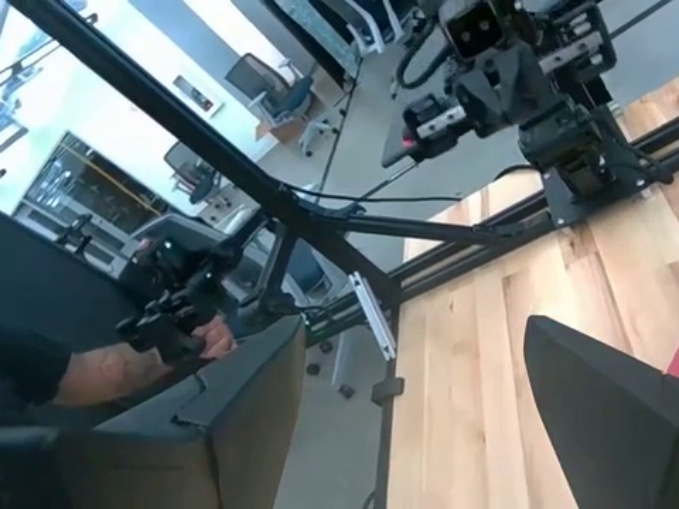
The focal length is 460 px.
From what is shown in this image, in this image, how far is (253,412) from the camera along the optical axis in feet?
0.236

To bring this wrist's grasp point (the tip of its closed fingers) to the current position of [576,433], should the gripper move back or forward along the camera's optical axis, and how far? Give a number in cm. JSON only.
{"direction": "back", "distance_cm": 2.7}

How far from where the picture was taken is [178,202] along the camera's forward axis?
5.143 metres

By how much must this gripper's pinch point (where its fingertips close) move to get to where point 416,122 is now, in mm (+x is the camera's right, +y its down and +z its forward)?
(58, -149, 338)

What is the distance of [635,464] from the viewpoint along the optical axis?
65mm

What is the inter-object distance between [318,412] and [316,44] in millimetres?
4265

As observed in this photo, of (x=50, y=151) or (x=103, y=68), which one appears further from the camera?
(x=50, y=151)

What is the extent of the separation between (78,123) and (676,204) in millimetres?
5312

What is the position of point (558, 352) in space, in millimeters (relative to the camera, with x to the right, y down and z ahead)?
(43, 19, 87)

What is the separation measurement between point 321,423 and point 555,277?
1.781 m

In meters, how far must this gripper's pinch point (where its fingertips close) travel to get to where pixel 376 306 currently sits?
0.660

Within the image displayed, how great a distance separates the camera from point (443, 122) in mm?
433

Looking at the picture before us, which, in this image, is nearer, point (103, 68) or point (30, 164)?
point (103, 68)

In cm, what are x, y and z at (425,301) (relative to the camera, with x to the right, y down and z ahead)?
(14.5, 8.0, 76.2)

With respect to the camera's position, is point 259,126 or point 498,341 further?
point 259,126

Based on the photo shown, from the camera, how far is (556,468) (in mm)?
447

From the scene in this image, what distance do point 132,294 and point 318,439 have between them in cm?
118.3

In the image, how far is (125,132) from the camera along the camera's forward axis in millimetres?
4823

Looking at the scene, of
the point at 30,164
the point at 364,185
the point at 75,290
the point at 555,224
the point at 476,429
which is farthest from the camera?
the point at 30,164

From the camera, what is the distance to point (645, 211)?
0.545 m

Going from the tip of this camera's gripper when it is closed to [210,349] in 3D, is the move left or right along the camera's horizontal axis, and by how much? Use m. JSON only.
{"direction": "left", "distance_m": 0.211}

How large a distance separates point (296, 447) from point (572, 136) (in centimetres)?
203.7

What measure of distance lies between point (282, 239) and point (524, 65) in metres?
0.646

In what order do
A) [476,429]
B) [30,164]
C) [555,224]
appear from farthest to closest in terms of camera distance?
[30,164], [555,224], [476,429]

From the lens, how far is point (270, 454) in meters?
0.081

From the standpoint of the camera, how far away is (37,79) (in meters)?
4.534

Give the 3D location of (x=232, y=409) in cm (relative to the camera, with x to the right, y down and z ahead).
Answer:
(-1.5, 2.1, 6.4)
